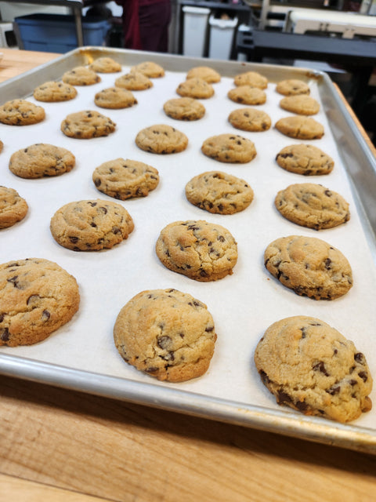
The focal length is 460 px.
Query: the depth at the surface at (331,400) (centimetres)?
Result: 92.4 centimetres from the camera.
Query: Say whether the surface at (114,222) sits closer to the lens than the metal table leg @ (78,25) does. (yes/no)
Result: Yes
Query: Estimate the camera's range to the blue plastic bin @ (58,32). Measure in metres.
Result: About 2.112 metres from the camera.
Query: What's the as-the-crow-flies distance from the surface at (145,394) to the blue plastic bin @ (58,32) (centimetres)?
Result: I get 183.7 centimetres.
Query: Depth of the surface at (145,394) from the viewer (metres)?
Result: Close to 0.894 metres.
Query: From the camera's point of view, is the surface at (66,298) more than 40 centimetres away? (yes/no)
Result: Yes
